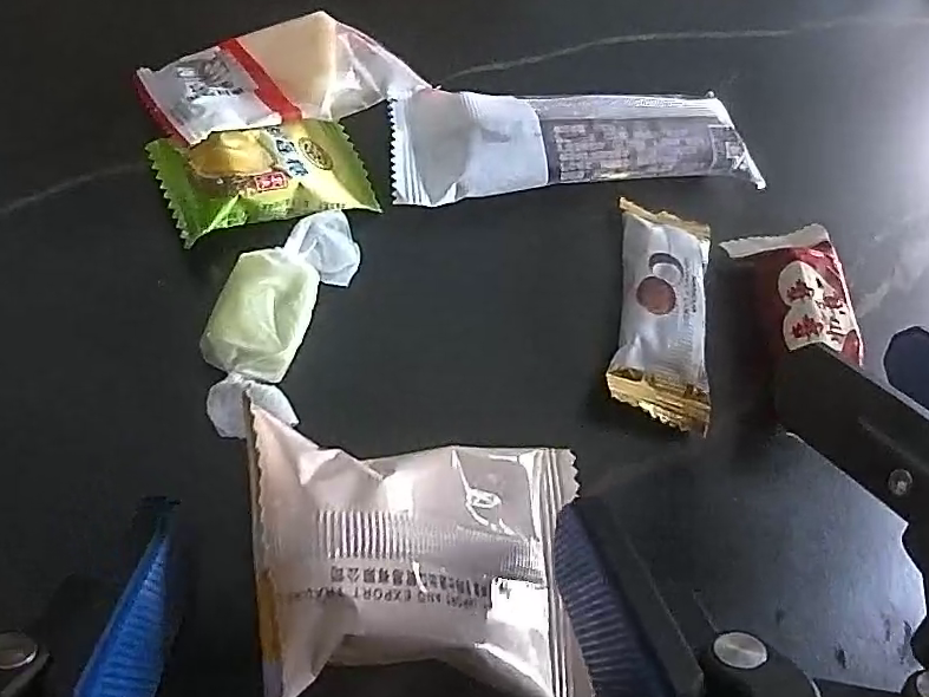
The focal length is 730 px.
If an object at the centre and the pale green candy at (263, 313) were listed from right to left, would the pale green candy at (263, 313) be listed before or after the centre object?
after
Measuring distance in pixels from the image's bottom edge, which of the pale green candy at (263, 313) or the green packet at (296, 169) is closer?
the pale green candy
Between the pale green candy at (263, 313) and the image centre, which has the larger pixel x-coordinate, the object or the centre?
the centre
